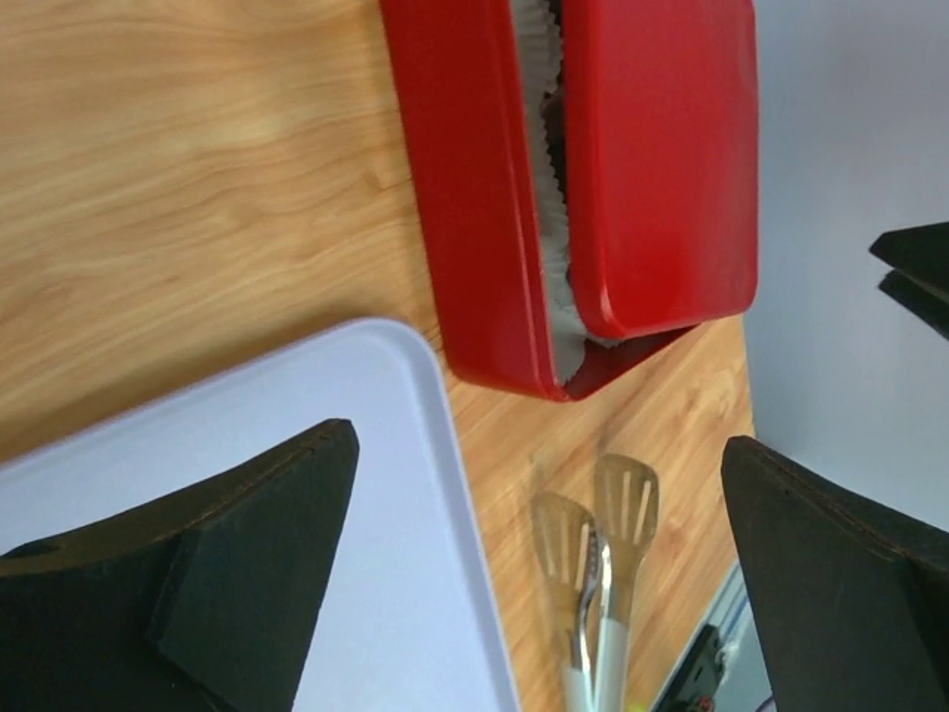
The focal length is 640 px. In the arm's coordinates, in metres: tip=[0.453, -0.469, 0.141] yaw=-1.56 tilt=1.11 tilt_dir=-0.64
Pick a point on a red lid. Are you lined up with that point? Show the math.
Red lid: pixel (656, 52)
Where the gripper would land if lowered straight down: (286, 395)
Error right in the picture ≈ 0.114 m
Error up in the picture ≈ 0.133 m
Picture right, in the arm's axes = (cos(yaw), sin(yaw)) = (cos(-1.56), sin(-1.56)) = (0.011, -1.000)
Picture up, in the arm's axes = (-sin(yaw), cos(yaw)) = (1.000, 0.011)
Move = error right × picture right + error up × picture up = 0.114 × (0.011, -1.000) + 0.133 × (1.000, 0.011) = (0.134, -0.113) m
Goal = tip + move = (0.453, -0.469) + (0.134, -0.113) = (0.587, -0.582) m
Distance to move = √(0.134² + (-0.113)²) = 0.175 m
Lined up (within 0.02 m)? 0.175 ≥ 0.02, so no
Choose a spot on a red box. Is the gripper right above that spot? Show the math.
Red box: pixel (660, 110)
Where the gripper would land if lowered straight down: (286, 395)
Error right in the picture ≈ 0.120 m
Error up in the picture ≈ 0.112 m
Picture right, in the arm's axes = (cos(yaw), sin(yaw)) = (cos(-1.56), sin(-1.56)) = (0.011, -1.000)
Picture up, in the arm's axes = (-sin(yaw), cos(yaw)) = (1.000, 0.011)
Move = error right × picture right + error up × picture up = 0.120 × (0.011, -1.000) + 0.112 × (1.000, 0.011) = (0.113, -0.119) m
Goal = tip + move = (0.453, -0.469) + (0.113, -0.119) = (0.566, -0.588) m
Distance to move = √(0.113² + (-0.119)²) = 0.164 m
Lined up (within 0.02 m)? 0.164 ≥ 0.02, so no
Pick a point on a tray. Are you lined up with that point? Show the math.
Tray: pixel (408, 648)
Where the gripper would land if lowered straight down: (286, 395)
Error right in the picture ≈ 0.062 m
Error up in the picture ≈ -0.122 m
Picture right, in the arm's axes = (cos(yaw), sin(yaw)) = (cos(-1.56), sin(-1.56)) = (0.011, -1.000)
Picture up, in the arm's axes = (-sin(yaw), cos(yaw)) = (1.000, 0.011)
Move = error right × picture right + error up × picture up = 0.062 × (0.011, -1.000) + (-0.122) × (1.000, 0.011) = (-0.121, -0.063) m
Goal = tip + move = (0.453, -0.469) + (-0.121, -0.063) = (0.332, -0.532) m
Distance to move = √((-0.121)² + (-0.063)²) = 0.136 m
Lined up (within 0.02 m)? 0.136 ≥ 0.02, so no
